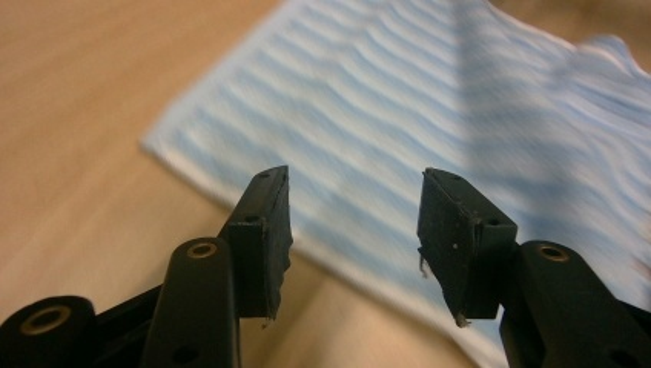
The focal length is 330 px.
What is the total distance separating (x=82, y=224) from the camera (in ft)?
0.472

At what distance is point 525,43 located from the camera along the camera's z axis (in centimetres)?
26.3

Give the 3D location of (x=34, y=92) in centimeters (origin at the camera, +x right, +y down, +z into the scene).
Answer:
(-14.5, -4.6, 16.4)

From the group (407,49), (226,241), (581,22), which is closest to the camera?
(226,241)

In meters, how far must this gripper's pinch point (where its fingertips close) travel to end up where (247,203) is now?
0.041

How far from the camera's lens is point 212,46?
0.199 metres

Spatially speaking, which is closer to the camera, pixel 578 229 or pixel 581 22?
pixel 578 229

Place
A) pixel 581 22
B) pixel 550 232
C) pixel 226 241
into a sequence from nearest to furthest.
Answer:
pixel 226 241
pixel 550 232
pixel 581 22

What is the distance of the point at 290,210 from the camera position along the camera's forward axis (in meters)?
0.165

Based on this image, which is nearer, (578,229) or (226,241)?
(226,241)

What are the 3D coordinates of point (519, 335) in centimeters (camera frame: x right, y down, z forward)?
(4.0, 3.1, 6.7)

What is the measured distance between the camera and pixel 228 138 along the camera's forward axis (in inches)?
6.89

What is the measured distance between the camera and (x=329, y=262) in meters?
0.159

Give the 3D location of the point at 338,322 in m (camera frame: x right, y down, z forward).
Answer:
(0.006, 0.062, 0.148)

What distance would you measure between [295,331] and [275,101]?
0.399 ft

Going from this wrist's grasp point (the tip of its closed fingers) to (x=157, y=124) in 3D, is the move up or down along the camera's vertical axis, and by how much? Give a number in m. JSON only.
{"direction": "up", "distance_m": 0.032}

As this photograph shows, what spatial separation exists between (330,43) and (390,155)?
8.8cm

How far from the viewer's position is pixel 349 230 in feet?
0.549

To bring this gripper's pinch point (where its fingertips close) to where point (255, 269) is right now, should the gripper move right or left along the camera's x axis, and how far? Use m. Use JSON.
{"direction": "left", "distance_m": 0.026}

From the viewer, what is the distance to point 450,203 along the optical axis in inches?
3.27

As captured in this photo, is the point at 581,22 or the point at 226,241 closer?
the point at 226,241

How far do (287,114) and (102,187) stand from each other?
0.323 ft

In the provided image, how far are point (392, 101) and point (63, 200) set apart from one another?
0.588ft

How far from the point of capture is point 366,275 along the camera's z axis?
0.523 feet

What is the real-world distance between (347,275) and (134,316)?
4.20 inches

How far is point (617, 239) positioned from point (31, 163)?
0.318 m

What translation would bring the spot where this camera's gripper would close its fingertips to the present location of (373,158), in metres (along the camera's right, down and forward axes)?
(0.017, -0.016, 0.076)
